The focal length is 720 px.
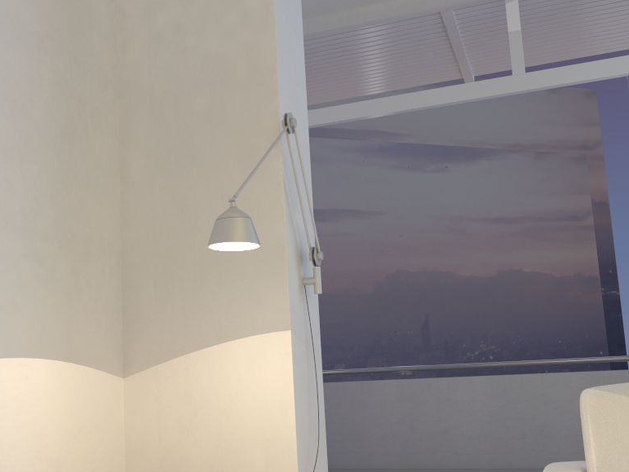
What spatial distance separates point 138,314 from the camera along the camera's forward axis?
9.29 feet

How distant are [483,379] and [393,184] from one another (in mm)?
4765

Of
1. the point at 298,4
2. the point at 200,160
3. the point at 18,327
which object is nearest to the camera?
the point at 18,327

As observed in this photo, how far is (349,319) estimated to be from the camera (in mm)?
9683

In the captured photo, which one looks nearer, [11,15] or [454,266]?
[11,15]

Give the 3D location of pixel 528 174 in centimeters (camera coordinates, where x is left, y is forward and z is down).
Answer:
(-328, 1122, -94)

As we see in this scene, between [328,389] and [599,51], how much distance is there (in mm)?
3772

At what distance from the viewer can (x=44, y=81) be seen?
2556 mm

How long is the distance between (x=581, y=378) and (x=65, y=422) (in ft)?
14.5

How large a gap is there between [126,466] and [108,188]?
1.09m

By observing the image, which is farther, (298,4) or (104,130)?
(298,4)

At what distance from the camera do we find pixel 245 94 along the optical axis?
111 inches

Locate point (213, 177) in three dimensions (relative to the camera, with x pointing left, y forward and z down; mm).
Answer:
(394, 2813, -228)

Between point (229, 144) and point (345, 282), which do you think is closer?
point (229, 144)

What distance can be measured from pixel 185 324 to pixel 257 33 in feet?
3.81

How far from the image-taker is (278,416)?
8.50 ft

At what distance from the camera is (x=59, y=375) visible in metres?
2.45

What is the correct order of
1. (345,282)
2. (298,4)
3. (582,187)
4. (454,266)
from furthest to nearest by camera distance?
(582,187), (454,266), (345,282), (298,4)

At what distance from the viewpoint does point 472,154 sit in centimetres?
1091

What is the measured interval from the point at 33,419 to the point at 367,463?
429 centimetres

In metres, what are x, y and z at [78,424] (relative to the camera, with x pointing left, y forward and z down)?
(0.83, 2.52, 0.67)

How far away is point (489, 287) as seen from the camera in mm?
10600

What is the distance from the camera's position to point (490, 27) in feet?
19.0
